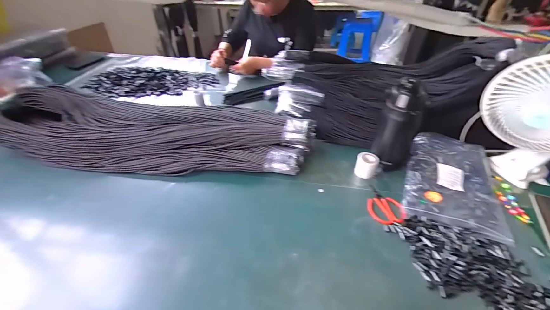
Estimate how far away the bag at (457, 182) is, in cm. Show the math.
Edge pixels: (401, 202), (512, 235)
True size ≈ 28.3 cm
Apparent size = √((512 − 401)² + (235 − 202)²) = 116 px
Focal length ≈ 250 px
Distance = focal length × true size / apparent size = 250 × 28.3 / 116 = 61.0 cm
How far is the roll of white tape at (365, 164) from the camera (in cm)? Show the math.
Edge pixels: (366, 151), (366, 179)
True size ≈ 7.1 cm
Apparent size = 179 − 151 = 28 px
Distance = focal length × true size / apparent size = 250 × 7.1 / 28 = 63.4 cm
